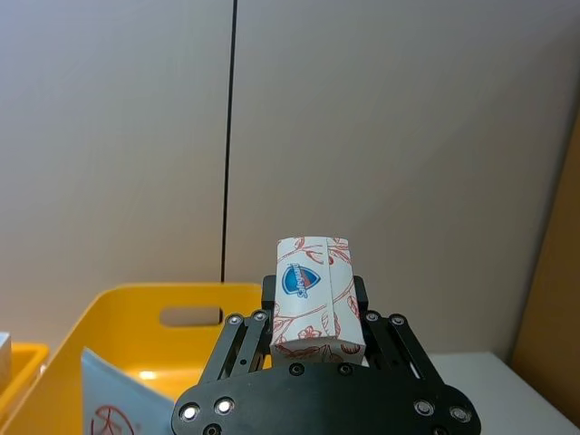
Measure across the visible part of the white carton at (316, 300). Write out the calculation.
Physical span ≈ 3.3 cm
Edges: (275, 300), (356, 300)
Span in the image = 356 − 275 = 81 px
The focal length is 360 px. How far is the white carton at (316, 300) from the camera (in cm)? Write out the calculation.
Depth = focal length × physical span / span in the image = 360 × 3.3 / 81 = 14.7 cm
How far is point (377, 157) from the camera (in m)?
0.441
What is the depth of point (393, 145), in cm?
44.1
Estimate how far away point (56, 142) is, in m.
0.381
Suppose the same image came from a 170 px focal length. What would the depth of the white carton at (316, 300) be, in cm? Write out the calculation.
Depth = focal length × physical span / span in the image = 170 × 3.3 / 81 = 6.9 cm
